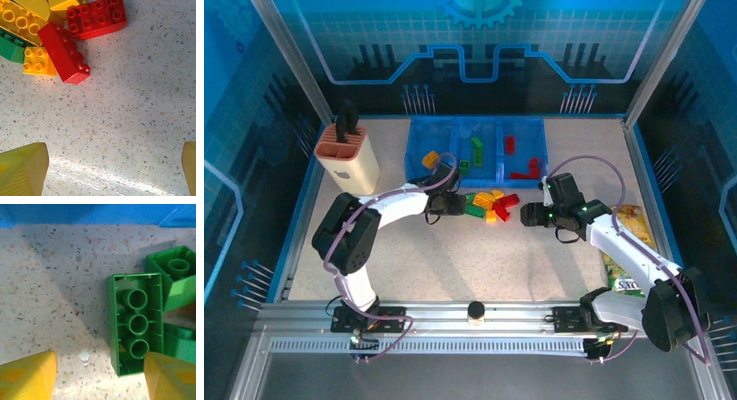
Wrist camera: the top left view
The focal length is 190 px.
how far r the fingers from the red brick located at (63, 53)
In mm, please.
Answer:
124 mm away.
